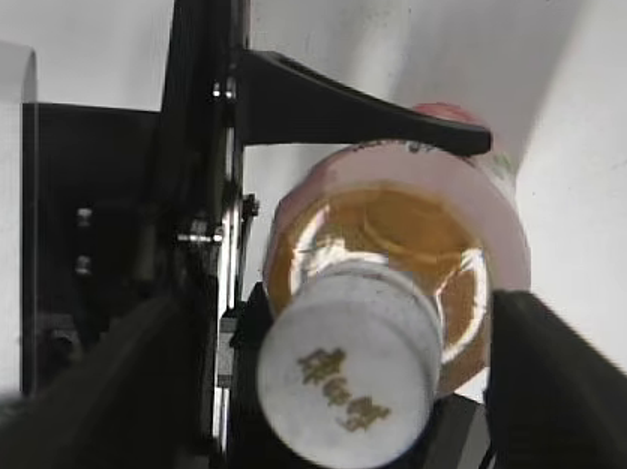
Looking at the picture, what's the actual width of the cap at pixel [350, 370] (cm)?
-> 2.7cm
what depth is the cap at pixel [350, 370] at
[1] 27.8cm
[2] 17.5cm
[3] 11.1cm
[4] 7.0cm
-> 3
